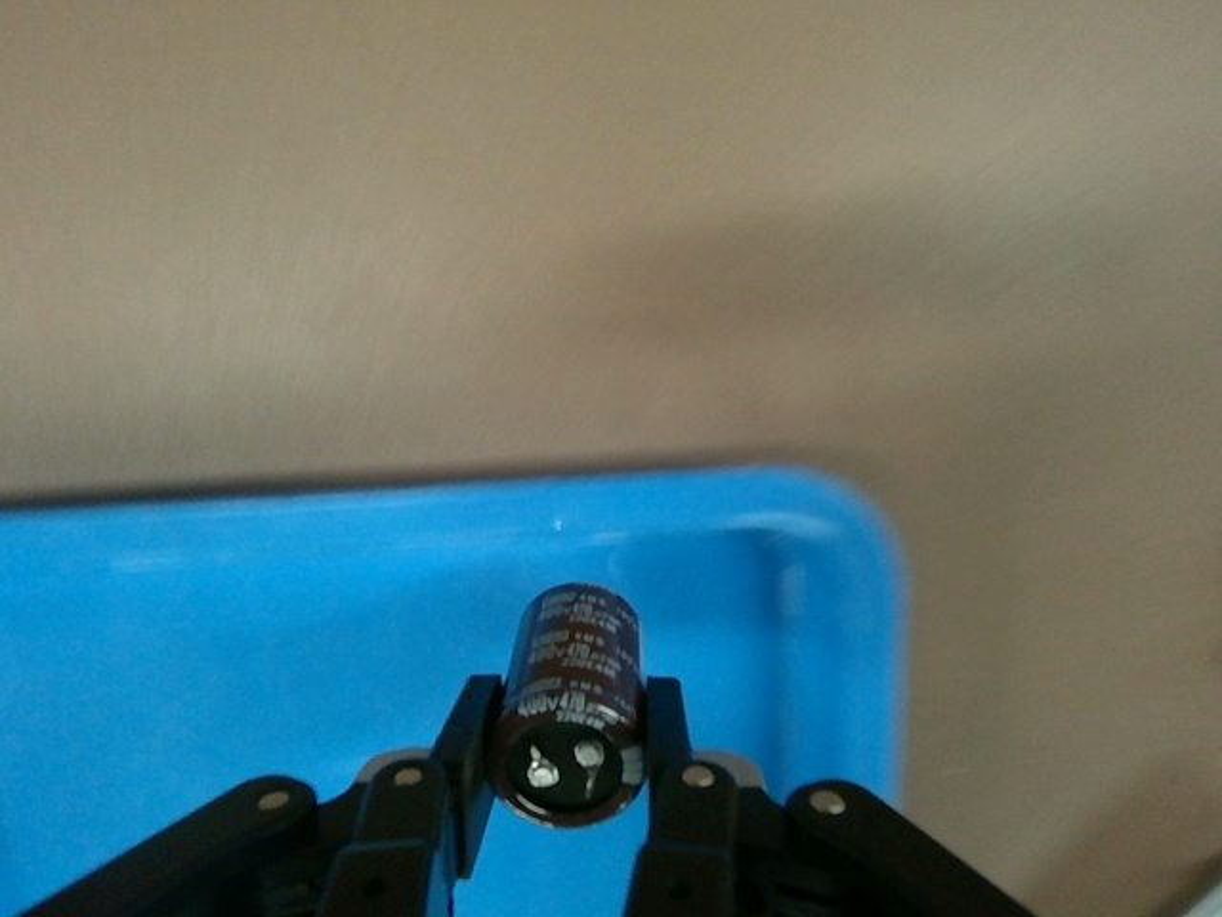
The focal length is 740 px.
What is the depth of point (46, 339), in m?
0.20
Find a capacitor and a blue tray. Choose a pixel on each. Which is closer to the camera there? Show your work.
Capacitor: pixel (566, 768), depth ≈ 13.4 cm
Blue tray: pixel (197, 648), depth ≈ 22.5 cm
Comparison: 13.4 < 22.5
Answer: capacitor
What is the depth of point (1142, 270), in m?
0.21
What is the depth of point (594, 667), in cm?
14.3
